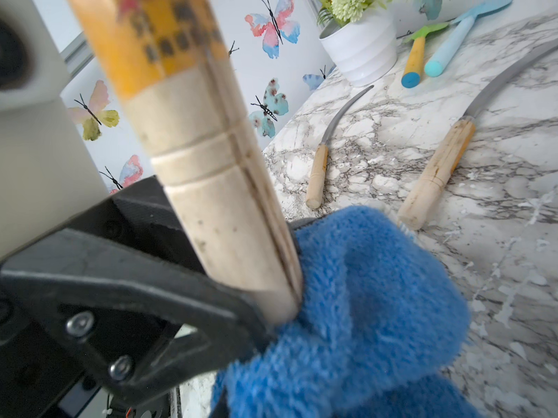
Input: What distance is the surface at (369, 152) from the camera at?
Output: ~14.0 inches
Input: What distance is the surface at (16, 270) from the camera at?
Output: ~2.5 inches
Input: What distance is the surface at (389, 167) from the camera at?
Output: ~12.4 inches
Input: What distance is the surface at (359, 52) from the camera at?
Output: ~16.8 inches
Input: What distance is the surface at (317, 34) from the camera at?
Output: ~25.9 inches
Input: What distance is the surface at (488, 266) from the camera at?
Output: ~7.6 inches
